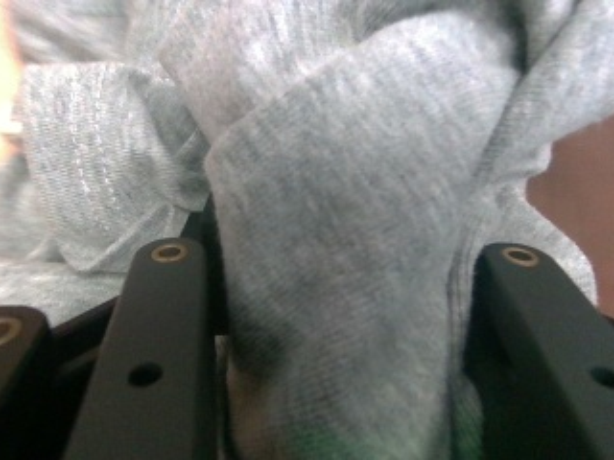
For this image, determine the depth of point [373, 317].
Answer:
7.2 centimeters
